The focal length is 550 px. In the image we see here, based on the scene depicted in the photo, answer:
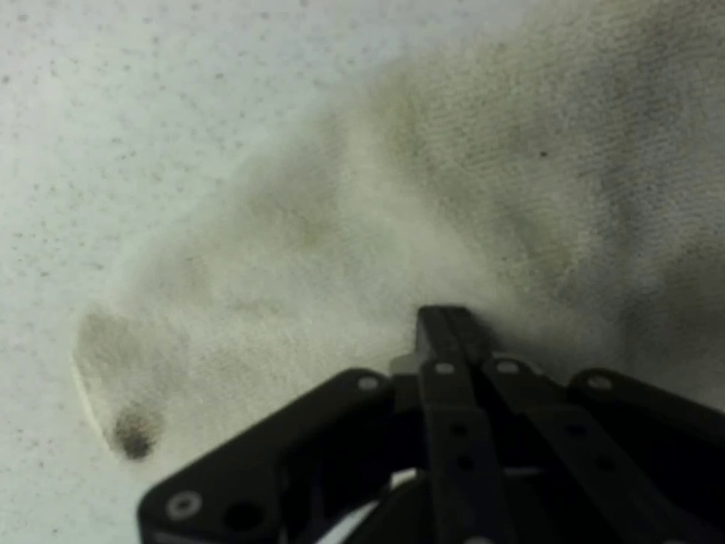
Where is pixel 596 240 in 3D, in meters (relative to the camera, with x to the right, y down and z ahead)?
(0.064, -0.009, 0.155)

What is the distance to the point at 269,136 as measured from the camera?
0.160 metres

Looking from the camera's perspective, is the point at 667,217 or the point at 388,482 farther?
the point at 667,217

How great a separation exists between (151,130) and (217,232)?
3.6 cm

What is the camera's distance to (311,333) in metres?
0.179

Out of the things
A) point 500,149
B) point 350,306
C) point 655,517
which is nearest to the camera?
point 655,517

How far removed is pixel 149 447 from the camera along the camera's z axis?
0.667 feet

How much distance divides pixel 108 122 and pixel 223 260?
5.4cm

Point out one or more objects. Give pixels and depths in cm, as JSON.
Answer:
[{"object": "towel", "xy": [291, 272], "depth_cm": 17.2}]

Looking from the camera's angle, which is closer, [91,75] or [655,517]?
[655,517]

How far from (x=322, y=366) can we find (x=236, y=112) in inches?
3.31

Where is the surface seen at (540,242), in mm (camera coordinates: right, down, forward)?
(49, -8, 157)

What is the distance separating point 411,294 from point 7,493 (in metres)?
0.202

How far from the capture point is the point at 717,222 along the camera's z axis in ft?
0.499

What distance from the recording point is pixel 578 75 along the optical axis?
0.471 feet

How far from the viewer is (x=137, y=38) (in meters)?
0.154

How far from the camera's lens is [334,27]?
0.147 metres

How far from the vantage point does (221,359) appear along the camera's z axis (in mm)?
187
